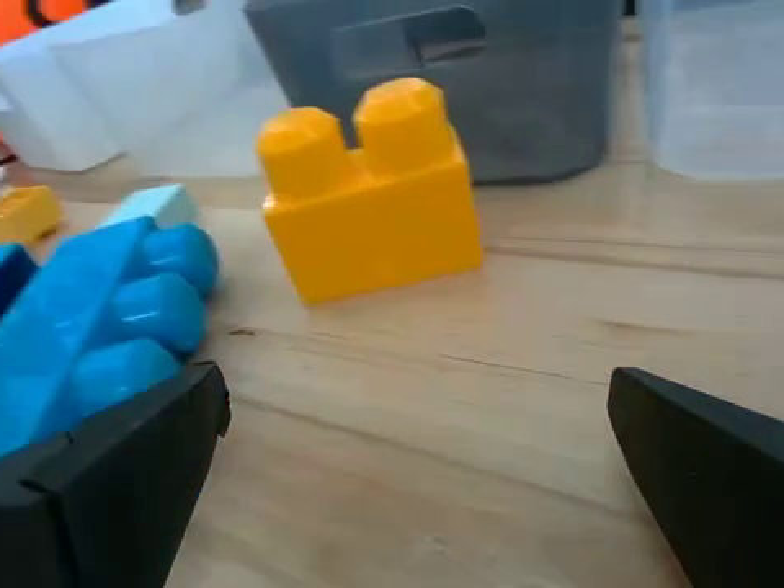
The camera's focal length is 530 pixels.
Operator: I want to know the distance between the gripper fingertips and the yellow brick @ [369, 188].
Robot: About 0.071 m.
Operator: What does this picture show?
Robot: A gripper's two dark fingers reach over a wooden surface with colourful toy bricks and some plastic bins on it.
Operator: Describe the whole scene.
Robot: Toy building bricks lie on a light wooden surface, with a yellow one near the middle and blue ones on the left. Behind them are a grey bin and some clear or whitish plastic containers. Two black gripper fingers come in from the lower left and lower right.
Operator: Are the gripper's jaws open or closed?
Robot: The gripper's jaws are open.
